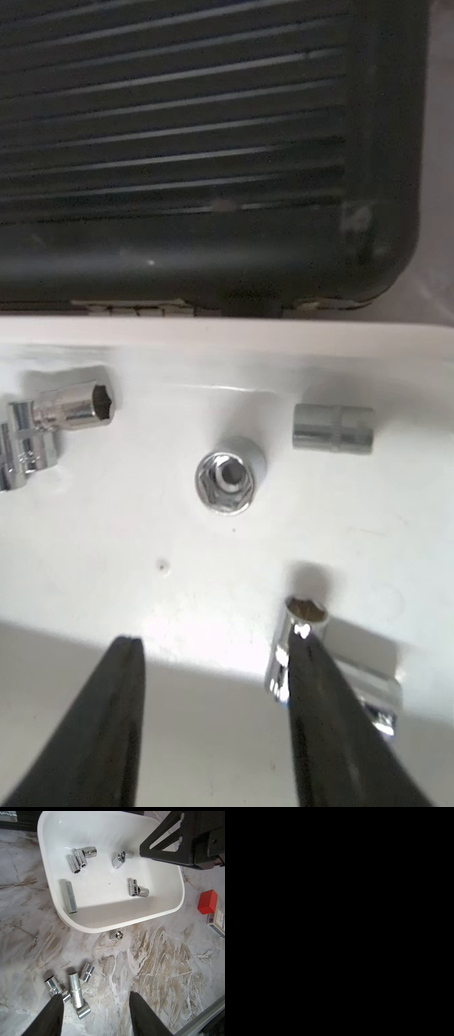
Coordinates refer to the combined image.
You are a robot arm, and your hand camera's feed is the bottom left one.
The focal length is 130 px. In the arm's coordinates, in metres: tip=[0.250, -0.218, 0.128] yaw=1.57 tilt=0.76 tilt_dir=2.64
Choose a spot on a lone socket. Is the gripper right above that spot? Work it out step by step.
Lone socket: pixel (116, 935)
Spot straight below the gripper: (68, 976)
Offset right in the image ≈ 0.081 m
Offset up in the image ≈ 0.060 m
Image right, in the arm's axes = (cos(yaw), sin(yaw)) = (cos(1.57), sin(1.57)) = (0.001, 1.000)
Image up, in the arm's axes = (-sin(yaw), cos(yaw)) = (-1.000, 0.001)
Move = offset right * image right + offset up * image up = 0.081 * (0.001, 1.000) + 0.060 * (-1.000, 0.001) = (-0.060, 0.081) m
Target = tip + move = (0.250, -0.218) + (-0.060, 0.081) = (0.190, -0.137) m
Distance to move = sqrt((-0.060)^2 + 0.081^2) = 0.101 m
Lined up (within 0.02 m)? 0.101 >= 0.02, so no
